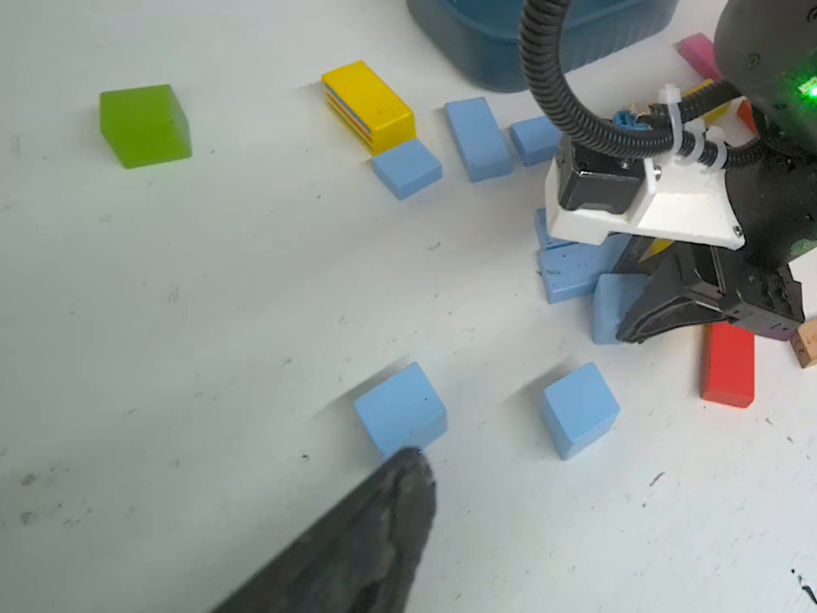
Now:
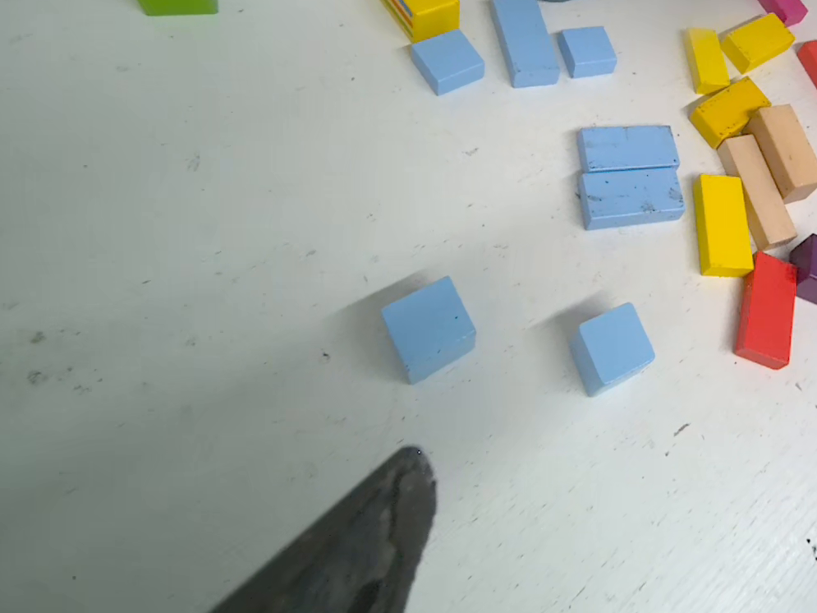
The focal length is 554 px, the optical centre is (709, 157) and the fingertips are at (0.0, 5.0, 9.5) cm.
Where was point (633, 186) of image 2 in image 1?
[589, 256]
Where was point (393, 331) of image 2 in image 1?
[367, 422]
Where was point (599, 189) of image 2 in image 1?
[557, 263]
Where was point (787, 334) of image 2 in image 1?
[750, 373]
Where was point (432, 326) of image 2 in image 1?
[403, 410]
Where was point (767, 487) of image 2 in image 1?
[746, 524]
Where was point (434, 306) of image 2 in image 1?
[404, 392]
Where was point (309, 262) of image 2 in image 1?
[285, 371]
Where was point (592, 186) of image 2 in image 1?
[550, 262]
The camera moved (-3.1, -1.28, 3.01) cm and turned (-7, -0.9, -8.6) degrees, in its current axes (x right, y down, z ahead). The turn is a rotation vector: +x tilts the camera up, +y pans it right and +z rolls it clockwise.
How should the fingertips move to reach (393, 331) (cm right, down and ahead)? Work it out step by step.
Match in image 1: (367, 422)
Lens distortion: small, but non-square pixels can throw off triangulation
Depth ≈ 23.9 cm
Right of the camera ≈ -13.7 cm
Down from the camera ≈ 7.0 cm
From the fingertips = (right, down, depth) − fingertips = (-13.7, 7.0, 23.9) − (0.0, 5.0, 9.5) = (-13.7, 2.0, 14.4) cm
Is that point where the fingertips would close? no
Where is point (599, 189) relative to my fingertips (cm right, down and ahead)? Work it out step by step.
Match in image 1: (557, 263)
Lens distortion: small
With the camera's turn undone = (557, 263) rotated by (7, 0.9, 8.6) degrees = (559, 171)
Disparity in x = 559 − 599 = -40 px
Pixels from centre = 559 − 709 = -150 px
Depth = (focal length × move right − pixels from centre × move ahead) ÷ disparity = (554 × (-3.1) − (-150) × 3.01) ÷ (-40) = (-1717.4 − (-451.5)) ÷ (-40) = -1265.9 ÷ (-40) = 31.6 cm
Right of the camera = (x − centre x) × depth ÷ focal length = (599 − 709) × 31.6 ÷ 554 = -6.3 cm
Down from the camera = (y − centre y) × depth ÷ focal length = (189 − 157) × 31.6 ÷ 554 = 1.8 cm
From the fingertips = (right, down, depth) − fingertips = (-6.3, 1.8, 31.6) − (0.0, 5.0, 9.5) = (-6.3, -3.2, 22.1) cm
Is that point where the fingertips would close? no
